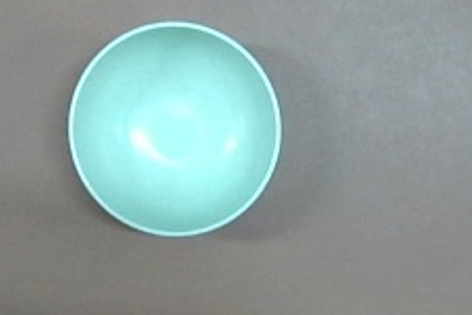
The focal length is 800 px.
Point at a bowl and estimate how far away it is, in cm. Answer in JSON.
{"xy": [174, 127], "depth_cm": 55.5}
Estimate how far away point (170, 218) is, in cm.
54.6
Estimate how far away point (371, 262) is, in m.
0.578
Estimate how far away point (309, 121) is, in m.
0.562
